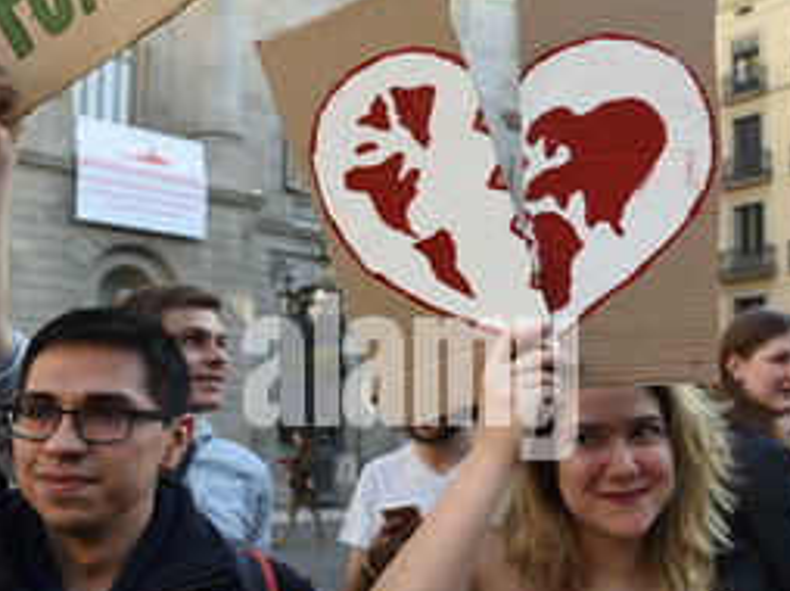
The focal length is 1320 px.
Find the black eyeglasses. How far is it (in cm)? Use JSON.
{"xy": [79, 421], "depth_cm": 136.7}
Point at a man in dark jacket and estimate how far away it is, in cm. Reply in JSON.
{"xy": [110, 577], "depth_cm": 139.9}
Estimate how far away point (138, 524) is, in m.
1.42
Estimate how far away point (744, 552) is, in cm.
201.6
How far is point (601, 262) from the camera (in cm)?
137.5
